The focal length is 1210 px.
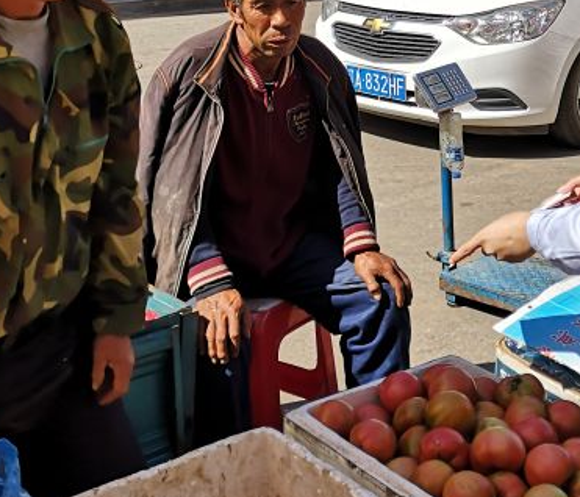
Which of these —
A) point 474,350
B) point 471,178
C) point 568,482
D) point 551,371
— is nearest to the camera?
point 568,482

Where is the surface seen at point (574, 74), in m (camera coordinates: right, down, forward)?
(1.72, -1.05, 7.16)

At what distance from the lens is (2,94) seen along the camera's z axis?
206cm

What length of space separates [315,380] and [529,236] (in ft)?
5.37

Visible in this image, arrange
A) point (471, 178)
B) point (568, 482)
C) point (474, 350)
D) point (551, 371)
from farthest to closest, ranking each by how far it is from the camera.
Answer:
point (471, 178) → point (474, 350) → point (551, 371) → point (568, 482)

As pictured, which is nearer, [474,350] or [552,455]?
[552,455]

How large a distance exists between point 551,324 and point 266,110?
0.99 m

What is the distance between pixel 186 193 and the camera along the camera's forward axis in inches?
130

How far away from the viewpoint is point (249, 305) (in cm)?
345

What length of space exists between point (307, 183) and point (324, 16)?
14.9ft

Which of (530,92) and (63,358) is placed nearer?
(63,358)

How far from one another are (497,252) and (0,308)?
896mm

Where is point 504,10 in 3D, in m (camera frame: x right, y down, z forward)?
(1.25, -1.39, 6.90)

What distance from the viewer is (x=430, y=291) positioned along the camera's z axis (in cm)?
526

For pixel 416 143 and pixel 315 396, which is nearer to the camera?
pixel 315 396

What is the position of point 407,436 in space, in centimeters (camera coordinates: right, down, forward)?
(23, 38, 242)

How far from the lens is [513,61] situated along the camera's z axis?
6.84 meters

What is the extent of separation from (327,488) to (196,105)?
143 cm

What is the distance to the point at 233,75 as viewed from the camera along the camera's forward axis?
3380 mm

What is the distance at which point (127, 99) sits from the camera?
238 centimetres

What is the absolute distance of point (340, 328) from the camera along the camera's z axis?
11.3ft

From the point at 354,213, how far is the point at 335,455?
1189 mm

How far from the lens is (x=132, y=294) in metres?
2.47
